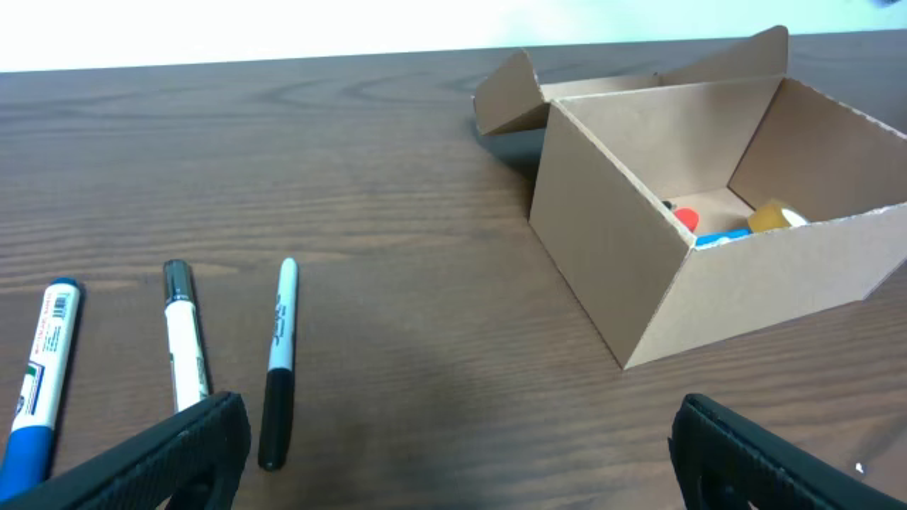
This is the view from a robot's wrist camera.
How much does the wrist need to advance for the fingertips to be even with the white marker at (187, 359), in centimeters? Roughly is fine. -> 12 centimeters
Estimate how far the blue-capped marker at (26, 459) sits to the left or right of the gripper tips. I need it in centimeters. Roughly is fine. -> 19 centimeters to the left
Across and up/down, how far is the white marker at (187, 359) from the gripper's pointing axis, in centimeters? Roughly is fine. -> 14 centimeters to the left and 8 centimeters down
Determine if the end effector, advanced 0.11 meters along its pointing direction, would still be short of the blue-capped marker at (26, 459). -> no
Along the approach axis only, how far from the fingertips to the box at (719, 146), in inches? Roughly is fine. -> 11 inches
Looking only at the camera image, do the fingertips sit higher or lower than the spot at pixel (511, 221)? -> lower
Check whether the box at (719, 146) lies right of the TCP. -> yes
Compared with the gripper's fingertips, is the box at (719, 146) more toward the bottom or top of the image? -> top
